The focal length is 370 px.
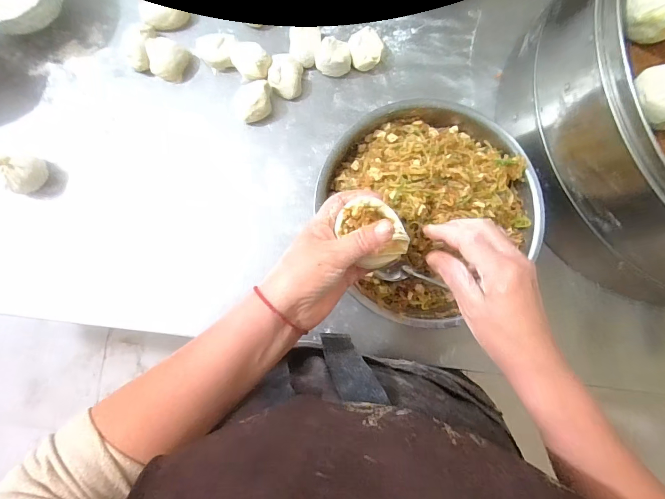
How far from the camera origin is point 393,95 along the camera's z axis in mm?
521

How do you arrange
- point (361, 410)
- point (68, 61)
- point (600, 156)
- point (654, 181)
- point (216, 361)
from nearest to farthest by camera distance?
point (361, 410), point (216, 361), point (654, 181), point (600, 156), point (68, 61)

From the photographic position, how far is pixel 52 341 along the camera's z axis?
3.855 ft

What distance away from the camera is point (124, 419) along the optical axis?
10.63 inches

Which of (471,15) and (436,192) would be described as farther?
(471,15)

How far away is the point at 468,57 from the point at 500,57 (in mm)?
48

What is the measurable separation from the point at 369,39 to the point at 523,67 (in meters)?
0.202

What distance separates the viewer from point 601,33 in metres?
0.343

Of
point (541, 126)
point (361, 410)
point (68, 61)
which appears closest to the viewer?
point (361, 410)

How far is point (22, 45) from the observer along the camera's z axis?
0.509m

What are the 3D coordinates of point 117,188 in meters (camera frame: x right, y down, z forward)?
(-0.289, -0.082, 0.503)

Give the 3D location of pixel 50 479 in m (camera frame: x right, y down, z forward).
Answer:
(-0.184, 0.151, 0.245)

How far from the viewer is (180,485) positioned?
18.2 cm

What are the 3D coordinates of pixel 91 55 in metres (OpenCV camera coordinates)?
(-0.326, -0.263, 0.507)

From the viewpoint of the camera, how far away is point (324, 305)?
0.317 metres

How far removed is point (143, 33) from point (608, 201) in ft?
1.954

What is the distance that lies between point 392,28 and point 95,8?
41.7 centimetres

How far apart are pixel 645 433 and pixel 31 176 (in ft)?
5.996

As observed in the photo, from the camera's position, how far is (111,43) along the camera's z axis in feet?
1.684

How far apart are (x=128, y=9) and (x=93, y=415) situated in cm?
53.7

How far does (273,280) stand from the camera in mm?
305

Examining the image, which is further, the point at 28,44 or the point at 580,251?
the point at 28,44
